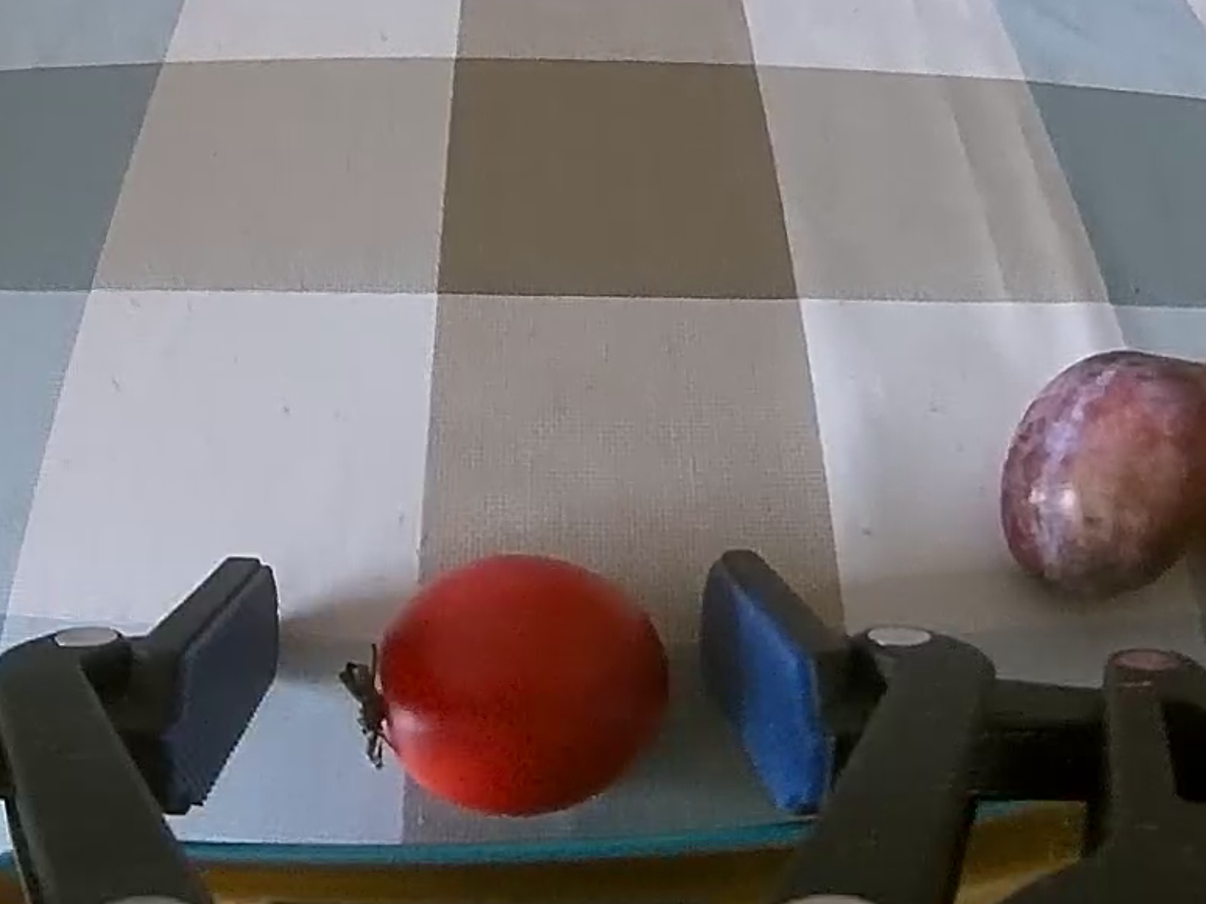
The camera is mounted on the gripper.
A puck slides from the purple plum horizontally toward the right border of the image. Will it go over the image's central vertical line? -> No
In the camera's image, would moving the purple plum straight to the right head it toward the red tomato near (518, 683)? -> No
